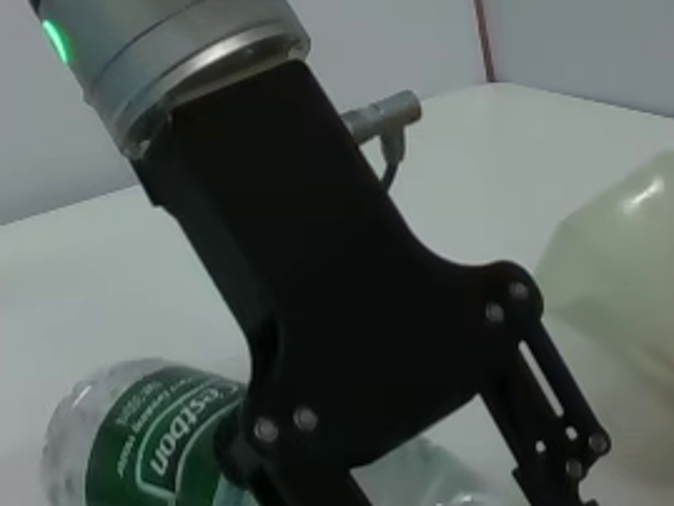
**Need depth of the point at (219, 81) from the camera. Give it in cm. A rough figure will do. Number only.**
33

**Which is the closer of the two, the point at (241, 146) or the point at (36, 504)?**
point at (241, 146)

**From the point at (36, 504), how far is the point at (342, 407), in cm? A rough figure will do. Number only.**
23

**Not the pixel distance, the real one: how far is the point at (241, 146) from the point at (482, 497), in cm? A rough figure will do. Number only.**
10

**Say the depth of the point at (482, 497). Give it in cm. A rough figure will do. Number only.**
36

